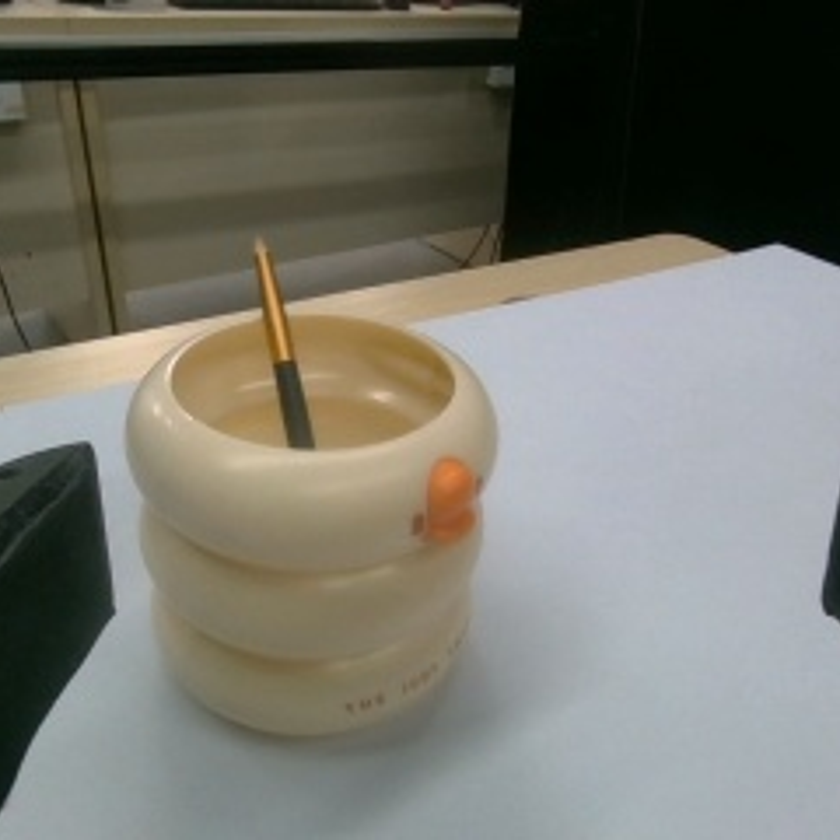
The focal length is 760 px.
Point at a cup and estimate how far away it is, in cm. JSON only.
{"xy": [309, 544], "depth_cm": 17.8}
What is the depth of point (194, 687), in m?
0.220
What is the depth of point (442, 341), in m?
0.450
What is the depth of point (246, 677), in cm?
20.8
